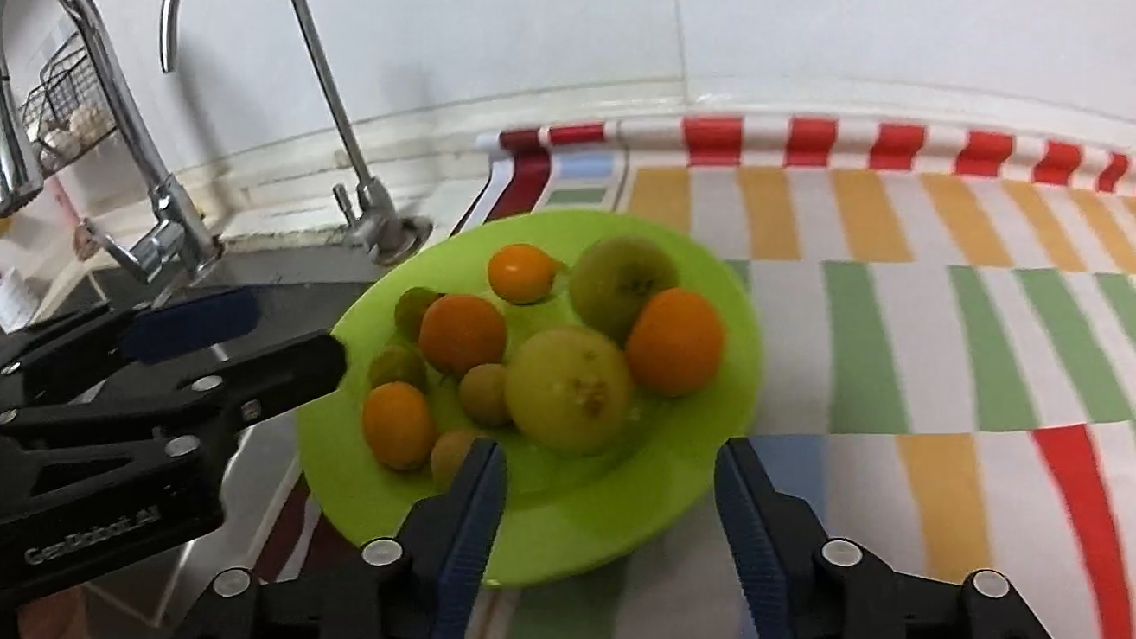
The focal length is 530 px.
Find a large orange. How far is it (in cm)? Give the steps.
Position in the image: (677, 338)
Endpoints: (654, 391), (702, 296)
Size in pixels = √((702 - 654)² + (391 - 296)²) = 106 px
True size ≈ 4.1 cm
Distance = focal length × true size / size in pixels = 530 × 4.1 / 106 = 20.5 cm
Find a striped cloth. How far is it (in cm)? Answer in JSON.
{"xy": [1032, 350], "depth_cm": 21.0}
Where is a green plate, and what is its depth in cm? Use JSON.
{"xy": [576, 514], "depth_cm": 18.1}
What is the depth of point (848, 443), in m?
0.198
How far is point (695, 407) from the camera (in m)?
0.207
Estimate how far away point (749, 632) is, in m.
0.149
